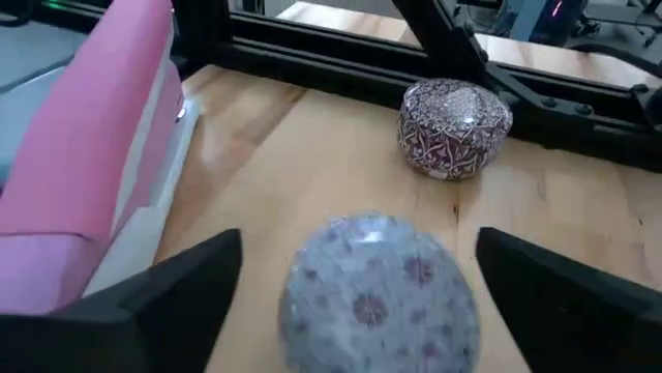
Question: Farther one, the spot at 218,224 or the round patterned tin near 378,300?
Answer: It's the spot at 218,224.

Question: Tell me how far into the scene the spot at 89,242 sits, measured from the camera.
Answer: 111 mm from the camera.

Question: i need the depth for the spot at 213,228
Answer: Roughly 166 mm.

